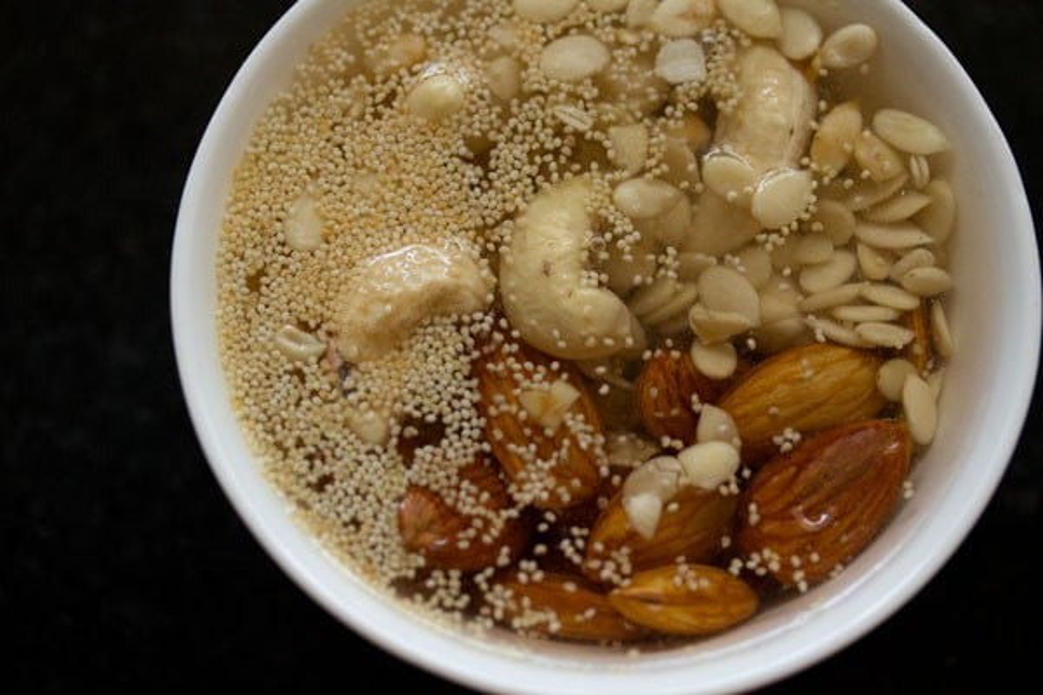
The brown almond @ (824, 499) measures 1.5cm across.
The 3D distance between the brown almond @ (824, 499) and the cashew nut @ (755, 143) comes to 4.3cm.
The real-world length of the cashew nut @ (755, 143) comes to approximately 2.5cm.
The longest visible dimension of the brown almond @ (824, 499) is 2.4cm.
